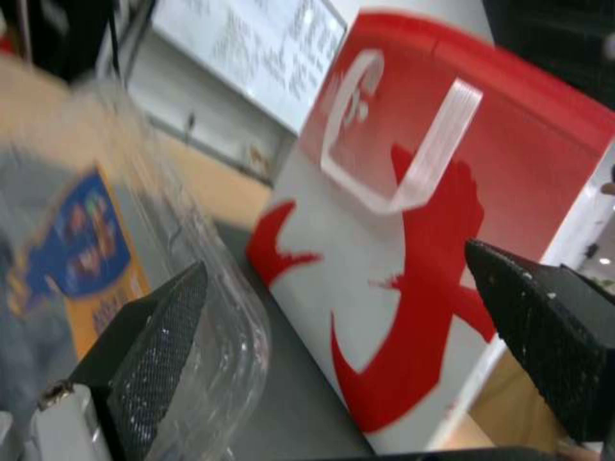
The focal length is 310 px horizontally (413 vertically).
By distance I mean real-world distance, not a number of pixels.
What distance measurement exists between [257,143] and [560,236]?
319.0cm

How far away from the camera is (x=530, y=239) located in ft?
0.774

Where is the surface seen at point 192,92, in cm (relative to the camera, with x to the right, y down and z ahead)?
(-99.3, -92.2, 268.3)

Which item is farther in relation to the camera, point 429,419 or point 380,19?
point 380,19

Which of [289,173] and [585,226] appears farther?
[289,173]

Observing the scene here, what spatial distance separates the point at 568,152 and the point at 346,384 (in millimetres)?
235

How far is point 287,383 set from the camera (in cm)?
29.6

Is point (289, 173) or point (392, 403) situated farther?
point (289, 173)

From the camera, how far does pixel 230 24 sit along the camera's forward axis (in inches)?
93.76

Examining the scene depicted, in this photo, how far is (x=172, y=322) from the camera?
9.2cm

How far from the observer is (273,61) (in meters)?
2.713

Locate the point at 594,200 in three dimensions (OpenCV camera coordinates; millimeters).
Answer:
(215, -19, 232)

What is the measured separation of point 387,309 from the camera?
29.2 cm

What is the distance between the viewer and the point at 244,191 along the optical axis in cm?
67.2

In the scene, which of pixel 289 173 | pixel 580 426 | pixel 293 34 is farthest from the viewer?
pixel 293 34

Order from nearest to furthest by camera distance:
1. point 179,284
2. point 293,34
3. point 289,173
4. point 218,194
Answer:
point 179,284
point 289,173
point 218,194
point 293,34

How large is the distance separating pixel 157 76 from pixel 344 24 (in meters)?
1.708

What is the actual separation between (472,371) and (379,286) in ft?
0.300

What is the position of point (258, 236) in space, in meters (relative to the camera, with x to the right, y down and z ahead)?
(-0.065, 0.002, 0.418)

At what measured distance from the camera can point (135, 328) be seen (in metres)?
0.080

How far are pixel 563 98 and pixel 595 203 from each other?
0.215ft

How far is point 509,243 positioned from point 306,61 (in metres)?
2.923

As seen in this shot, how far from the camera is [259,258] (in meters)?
0.416
